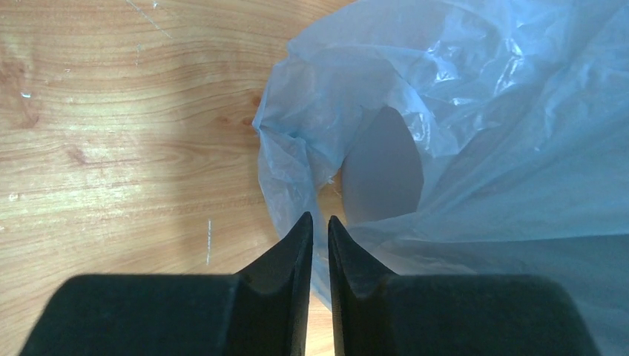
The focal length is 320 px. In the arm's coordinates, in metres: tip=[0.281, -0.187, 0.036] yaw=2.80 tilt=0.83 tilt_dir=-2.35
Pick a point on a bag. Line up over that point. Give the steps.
Bag: pixel (475, 89)
Spot straight below the gripper: (304, 212)
Error right in the picture ≈ 0.110 m
Error up in the picture ≈ 0.069 m
Picture right, in the arm's axes = (cos(yaw), sin(yaw)) = (cos(2.80), sin(2.80)) = (-0.942, 0.335)
Picture up, in the arm's axes = (-sin(yaw), cos(yaw)) = (-0.335, -0.942)
Move = error right × picture right + error up × picture up = 0.110 × (-0.942, 0.335) + 0.069 × (-0.335, -0.942) = (-0.127, -0.028) m
New position = tip + move = (0.281, -0.187) + (-0.127, -0.028) = (0.154, -0.215) m
Length of the move = √((-0.127)² + (-0.028)²) = 0.130 m
Lined up already (within 0.02 m)? 0.130 ≥ 0.02, so no
